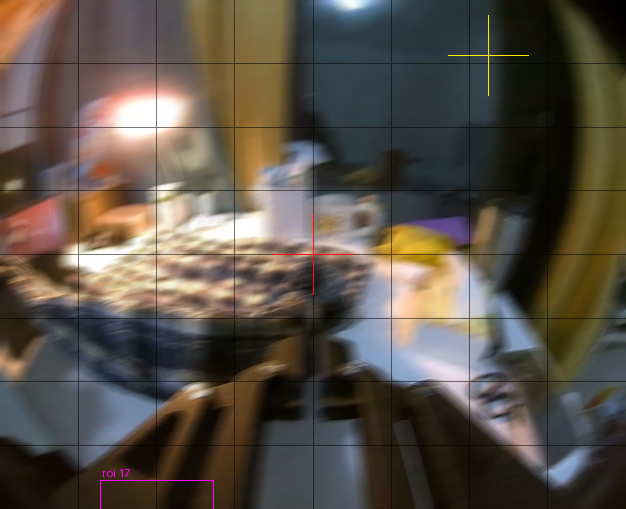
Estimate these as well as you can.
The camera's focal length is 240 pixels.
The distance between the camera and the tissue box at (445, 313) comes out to 8.7 inches.
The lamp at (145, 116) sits 13.5 inches from the camera.
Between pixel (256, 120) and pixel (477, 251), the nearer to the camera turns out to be pixel (477, 251).
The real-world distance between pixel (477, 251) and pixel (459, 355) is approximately 6.1 inches.
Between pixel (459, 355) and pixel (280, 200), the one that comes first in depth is pixel (459, 355).
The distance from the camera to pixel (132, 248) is 17.6 inches.
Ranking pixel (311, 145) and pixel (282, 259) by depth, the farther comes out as pixel (311, 145).
